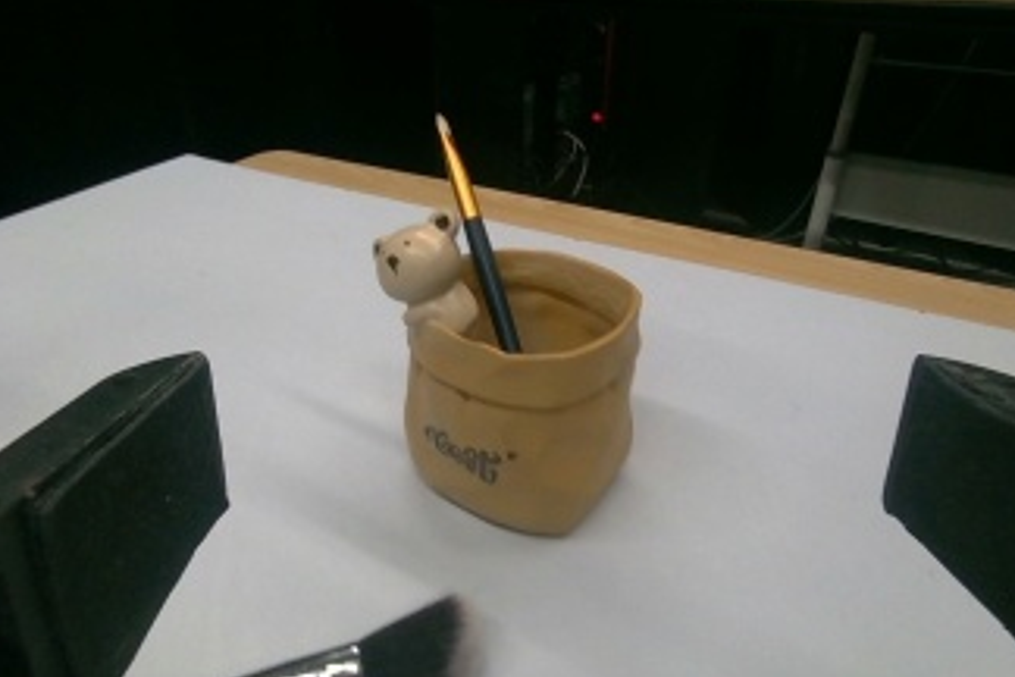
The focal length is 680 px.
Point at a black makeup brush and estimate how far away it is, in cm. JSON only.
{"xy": [411, 662], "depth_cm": 18.7}
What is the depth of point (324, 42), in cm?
141.1
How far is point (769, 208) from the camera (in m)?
1.84
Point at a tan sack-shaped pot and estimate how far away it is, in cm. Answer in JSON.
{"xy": [518, 415], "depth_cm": 20.9}
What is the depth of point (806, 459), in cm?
26.8
